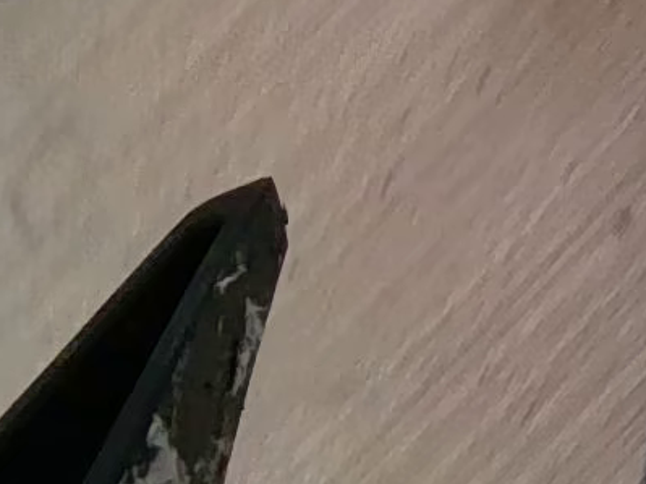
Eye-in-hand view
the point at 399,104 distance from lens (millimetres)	163
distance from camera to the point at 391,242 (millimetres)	161
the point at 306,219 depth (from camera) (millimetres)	166
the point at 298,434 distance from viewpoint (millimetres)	163
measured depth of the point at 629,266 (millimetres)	147
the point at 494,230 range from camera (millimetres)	155
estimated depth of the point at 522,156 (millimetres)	154
